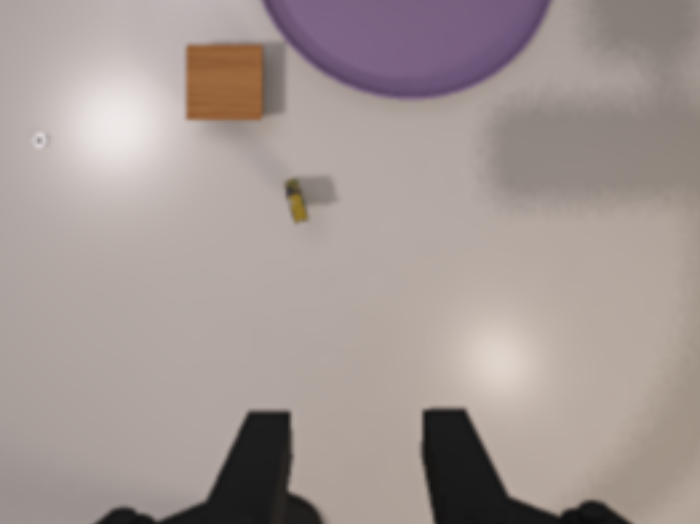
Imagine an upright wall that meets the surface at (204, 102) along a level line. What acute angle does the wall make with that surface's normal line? 0°
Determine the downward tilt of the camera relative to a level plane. 75°
